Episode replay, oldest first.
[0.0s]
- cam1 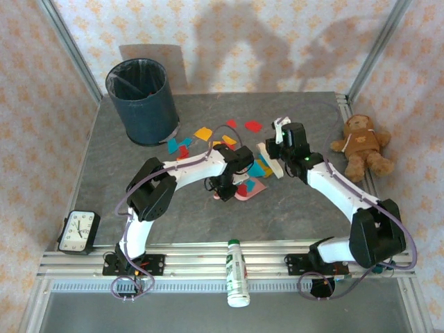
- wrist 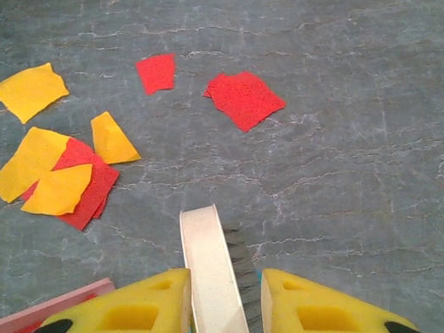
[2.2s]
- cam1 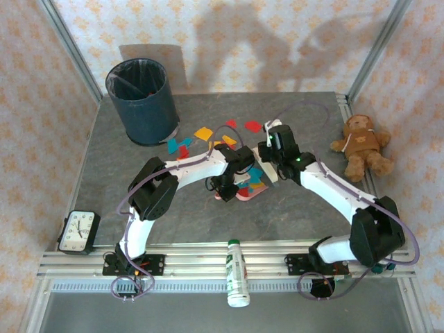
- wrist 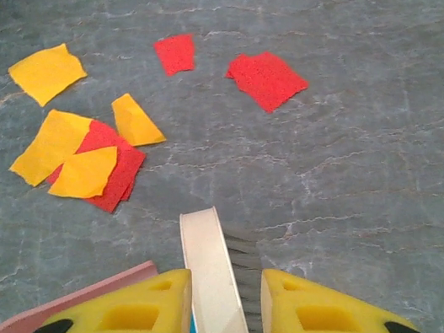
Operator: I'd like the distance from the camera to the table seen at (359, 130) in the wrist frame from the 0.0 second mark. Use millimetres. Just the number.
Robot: 297
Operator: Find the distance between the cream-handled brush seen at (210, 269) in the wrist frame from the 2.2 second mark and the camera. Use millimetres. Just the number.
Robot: 162
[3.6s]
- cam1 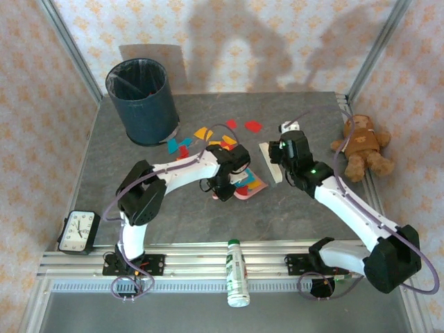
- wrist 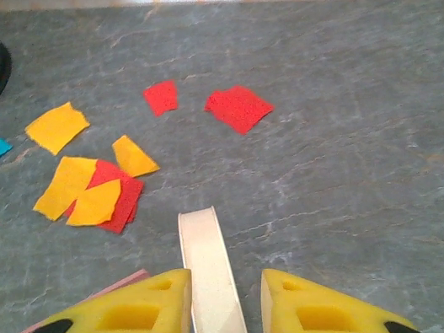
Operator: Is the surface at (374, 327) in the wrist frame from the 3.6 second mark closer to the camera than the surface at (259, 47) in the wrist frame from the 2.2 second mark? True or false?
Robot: true
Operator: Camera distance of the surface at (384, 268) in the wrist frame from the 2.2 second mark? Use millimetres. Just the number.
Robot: 242
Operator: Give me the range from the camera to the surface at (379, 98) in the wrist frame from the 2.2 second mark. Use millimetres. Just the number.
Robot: 303
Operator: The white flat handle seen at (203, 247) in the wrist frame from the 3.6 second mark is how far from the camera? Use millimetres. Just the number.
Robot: 169
